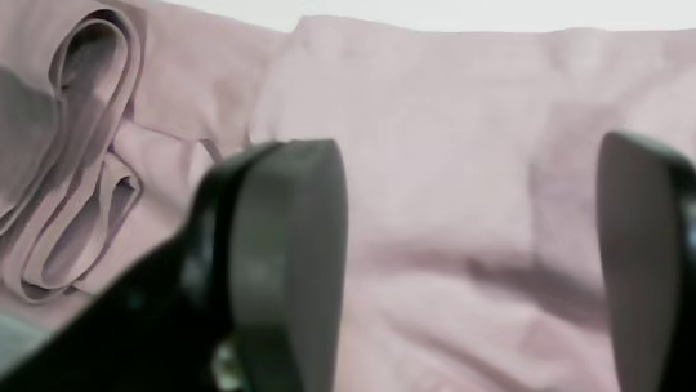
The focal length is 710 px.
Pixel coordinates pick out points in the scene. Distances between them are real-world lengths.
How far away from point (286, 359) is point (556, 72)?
0.551 feet

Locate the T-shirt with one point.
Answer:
(474, 138)

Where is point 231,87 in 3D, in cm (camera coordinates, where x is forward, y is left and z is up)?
(25.3, 3.8, 3.7)

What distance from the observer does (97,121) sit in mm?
265

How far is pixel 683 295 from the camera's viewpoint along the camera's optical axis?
77mm

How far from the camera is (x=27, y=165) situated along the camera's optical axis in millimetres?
267

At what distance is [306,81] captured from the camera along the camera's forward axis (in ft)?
0.799

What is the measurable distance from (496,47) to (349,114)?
0.054 meters

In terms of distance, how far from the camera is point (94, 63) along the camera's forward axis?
0.269m

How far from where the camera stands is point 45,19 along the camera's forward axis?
0.887ft

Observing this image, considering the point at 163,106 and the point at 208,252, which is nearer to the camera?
the point at 208,252

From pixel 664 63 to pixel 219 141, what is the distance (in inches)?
5.88

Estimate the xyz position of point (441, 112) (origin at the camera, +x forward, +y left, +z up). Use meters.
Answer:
(0.234, -0.032, 0.028)

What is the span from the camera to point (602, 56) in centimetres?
21.9

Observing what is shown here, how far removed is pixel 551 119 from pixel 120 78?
15.1 cm

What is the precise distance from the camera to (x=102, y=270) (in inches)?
10.21

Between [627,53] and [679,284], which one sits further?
[627,53]
